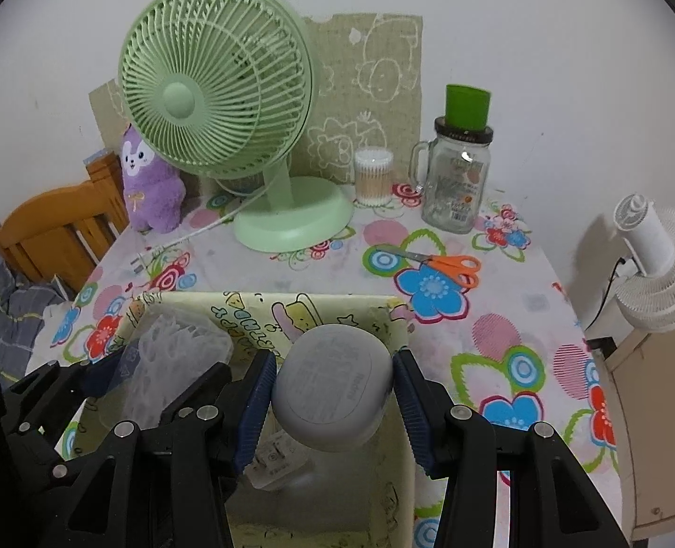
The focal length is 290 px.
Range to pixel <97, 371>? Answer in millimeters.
112

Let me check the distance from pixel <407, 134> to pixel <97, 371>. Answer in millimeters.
472

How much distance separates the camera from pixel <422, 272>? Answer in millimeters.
315

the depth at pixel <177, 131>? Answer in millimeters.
214

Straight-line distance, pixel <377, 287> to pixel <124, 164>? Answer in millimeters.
448

